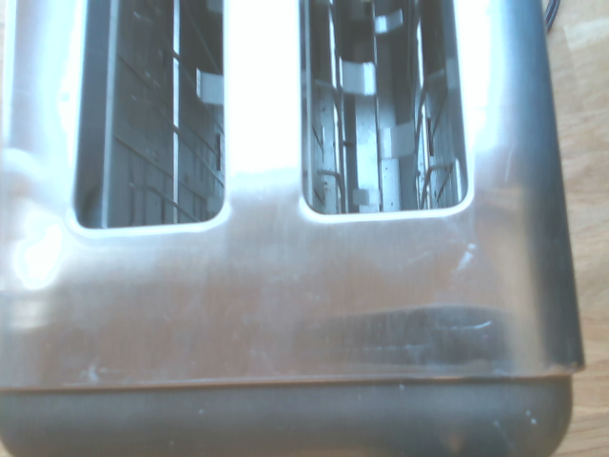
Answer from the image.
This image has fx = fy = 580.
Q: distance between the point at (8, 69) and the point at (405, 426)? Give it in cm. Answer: 13.2
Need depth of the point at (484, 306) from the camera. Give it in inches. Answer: 4.9
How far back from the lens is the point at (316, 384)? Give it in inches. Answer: 5.0
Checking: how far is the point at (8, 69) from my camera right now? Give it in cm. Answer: 15.1
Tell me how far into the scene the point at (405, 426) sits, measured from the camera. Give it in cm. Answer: 12.5
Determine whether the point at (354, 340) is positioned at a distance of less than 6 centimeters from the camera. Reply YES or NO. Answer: NO.
